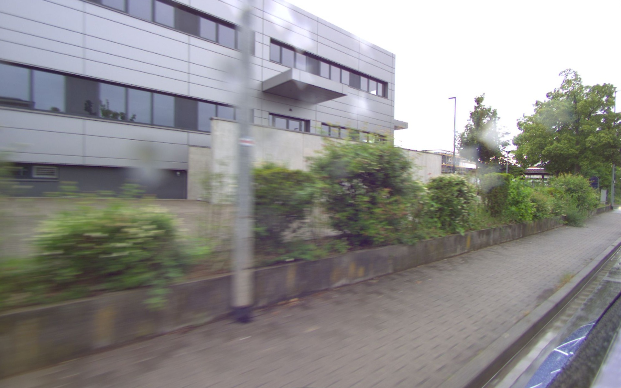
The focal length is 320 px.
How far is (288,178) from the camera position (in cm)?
410

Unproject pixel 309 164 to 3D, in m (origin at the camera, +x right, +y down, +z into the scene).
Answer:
(0.05, -0.36, 4.60)

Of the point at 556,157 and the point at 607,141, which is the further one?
the point at 556,157

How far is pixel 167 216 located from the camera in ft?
10.1

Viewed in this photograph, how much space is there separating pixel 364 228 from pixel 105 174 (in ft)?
40.5

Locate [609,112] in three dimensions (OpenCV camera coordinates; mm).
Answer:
(23927, -5951, 25337)

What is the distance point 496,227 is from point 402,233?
13.3 ft

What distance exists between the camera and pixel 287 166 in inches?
158

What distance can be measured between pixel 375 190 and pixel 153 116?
91.0ft

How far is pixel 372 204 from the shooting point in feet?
15.3

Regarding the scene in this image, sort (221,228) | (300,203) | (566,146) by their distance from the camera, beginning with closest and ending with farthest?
(221,228)
(300,203)
(566,146)

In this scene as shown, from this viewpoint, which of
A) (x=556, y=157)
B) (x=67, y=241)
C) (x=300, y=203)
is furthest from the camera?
(x=556, y=157)

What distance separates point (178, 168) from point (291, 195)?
12.3 metres

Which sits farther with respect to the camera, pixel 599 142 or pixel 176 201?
pixel 599 142

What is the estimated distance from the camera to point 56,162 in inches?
466

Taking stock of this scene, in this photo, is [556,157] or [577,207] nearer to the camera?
[577,207]

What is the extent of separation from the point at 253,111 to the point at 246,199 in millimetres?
1002

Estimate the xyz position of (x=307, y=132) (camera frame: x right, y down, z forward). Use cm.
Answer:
(3, -276, 1591)

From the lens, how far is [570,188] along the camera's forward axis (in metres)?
15.7

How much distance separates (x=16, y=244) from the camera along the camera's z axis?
2.61 metres

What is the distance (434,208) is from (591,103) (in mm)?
28961

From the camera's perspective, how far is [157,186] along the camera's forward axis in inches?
565

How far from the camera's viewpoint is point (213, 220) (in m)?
3.61
